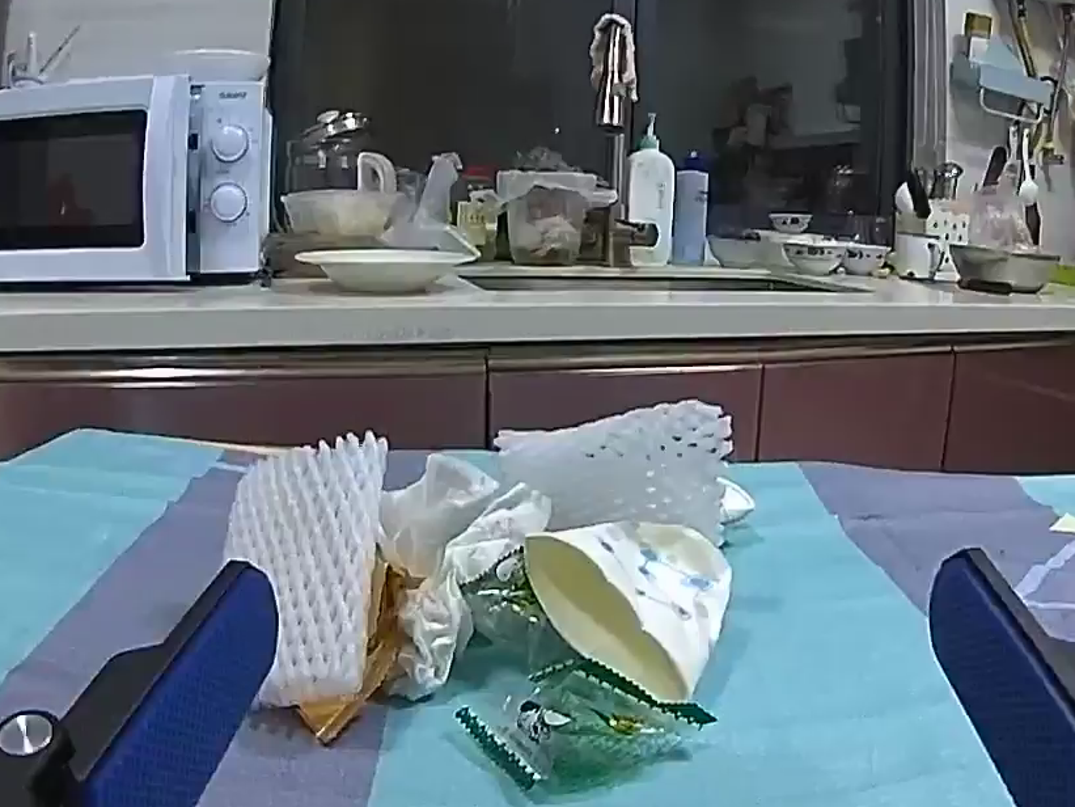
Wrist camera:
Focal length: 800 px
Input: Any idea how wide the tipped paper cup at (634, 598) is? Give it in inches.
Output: About 3.3in, judging by the image.
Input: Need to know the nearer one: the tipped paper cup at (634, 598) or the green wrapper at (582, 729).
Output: Closer: the green wrapper
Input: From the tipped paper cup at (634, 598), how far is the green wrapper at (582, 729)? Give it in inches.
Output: ~2.3in
